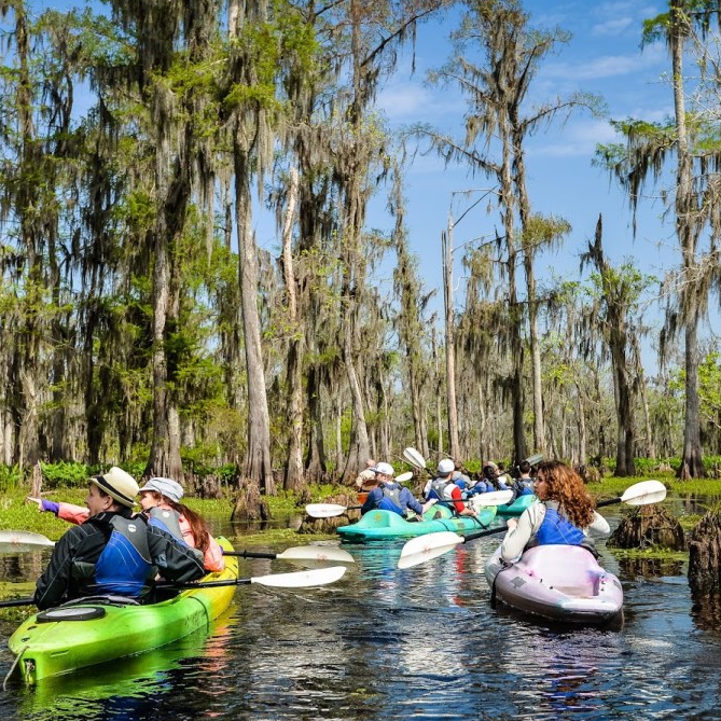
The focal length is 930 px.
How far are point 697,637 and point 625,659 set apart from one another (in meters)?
0.93

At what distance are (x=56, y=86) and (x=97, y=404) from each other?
982cm

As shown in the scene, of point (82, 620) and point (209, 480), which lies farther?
point (209, 480)

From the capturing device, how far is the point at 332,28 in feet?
101

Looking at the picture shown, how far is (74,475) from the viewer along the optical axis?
27151 millimetres

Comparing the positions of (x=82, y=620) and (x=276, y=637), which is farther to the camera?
(x=276, y=637)

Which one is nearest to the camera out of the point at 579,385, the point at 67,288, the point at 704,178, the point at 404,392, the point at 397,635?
the point at 397,635

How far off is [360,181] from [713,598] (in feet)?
80.4

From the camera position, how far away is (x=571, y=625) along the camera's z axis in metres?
7.82

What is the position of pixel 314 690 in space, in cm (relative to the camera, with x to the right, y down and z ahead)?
(-30, 215, 603)

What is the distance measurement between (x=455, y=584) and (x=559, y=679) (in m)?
4.45

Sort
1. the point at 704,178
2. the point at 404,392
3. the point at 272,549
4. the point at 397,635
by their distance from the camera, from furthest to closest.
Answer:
the point at 404,392, the point at 704,178, the point at 272,549, the point at 397,635

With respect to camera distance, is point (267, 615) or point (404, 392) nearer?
point (267, 615)

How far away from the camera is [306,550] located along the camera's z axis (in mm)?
9632

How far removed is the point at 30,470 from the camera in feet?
85.9

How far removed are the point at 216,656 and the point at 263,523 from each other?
36.7 ft

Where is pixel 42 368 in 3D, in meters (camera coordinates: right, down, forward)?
(-11.23, 0.27, 32.97)

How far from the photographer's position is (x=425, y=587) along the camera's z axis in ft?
34.0

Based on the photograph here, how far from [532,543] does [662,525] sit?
5.23 metres

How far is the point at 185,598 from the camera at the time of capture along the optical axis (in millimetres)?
7792

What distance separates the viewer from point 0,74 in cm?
2839

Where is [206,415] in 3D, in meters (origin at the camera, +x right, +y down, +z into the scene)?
(-4.76, 1.70, 28.80)

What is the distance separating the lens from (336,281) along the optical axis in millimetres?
32513
